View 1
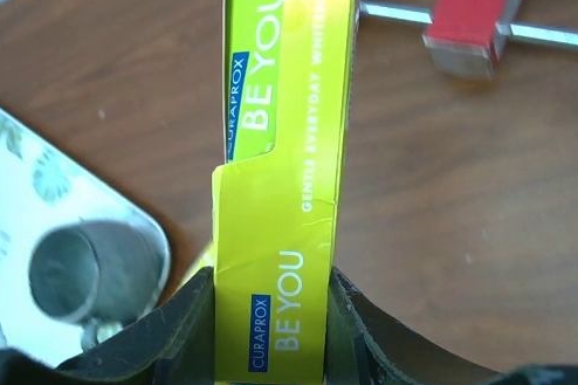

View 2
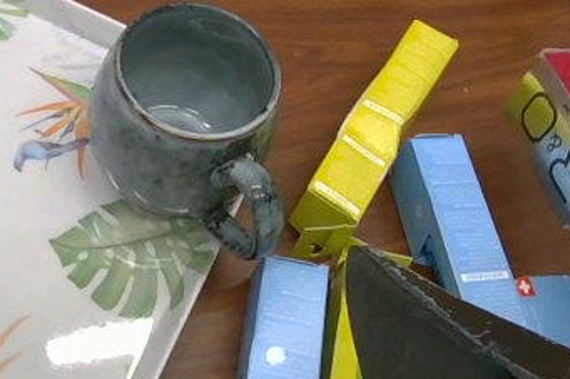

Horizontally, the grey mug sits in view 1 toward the left.
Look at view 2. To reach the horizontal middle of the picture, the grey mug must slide right.
